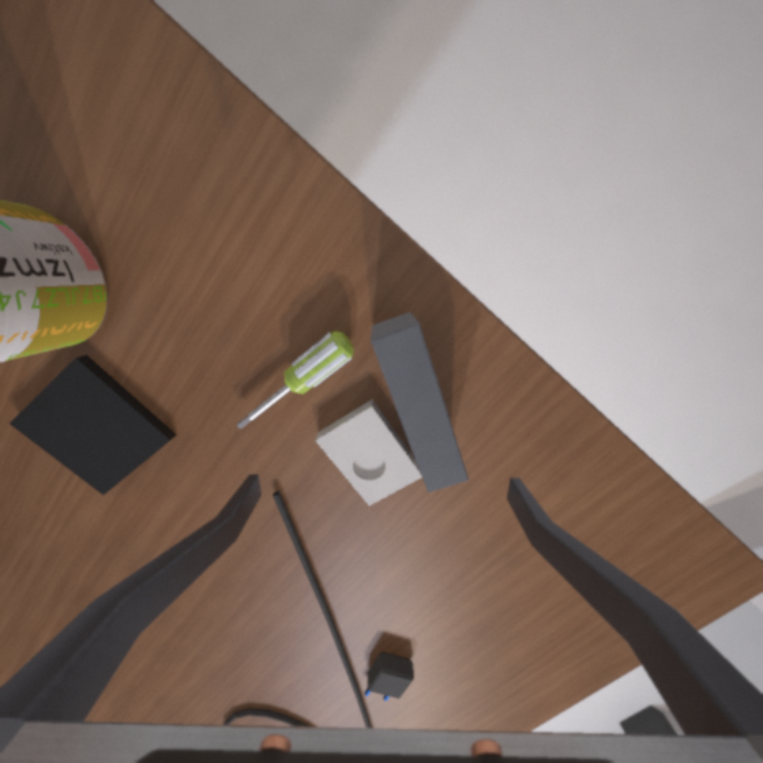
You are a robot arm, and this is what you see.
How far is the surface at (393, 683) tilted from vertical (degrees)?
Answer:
89
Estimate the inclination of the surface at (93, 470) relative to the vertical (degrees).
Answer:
90
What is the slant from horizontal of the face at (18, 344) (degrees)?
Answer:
89
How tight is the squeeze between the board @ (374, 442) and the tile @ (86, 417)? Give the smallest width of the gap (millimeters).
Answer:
93
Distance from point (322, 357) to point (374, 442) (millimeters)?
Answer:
65
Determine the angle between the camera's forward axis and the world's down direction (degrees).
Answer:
19
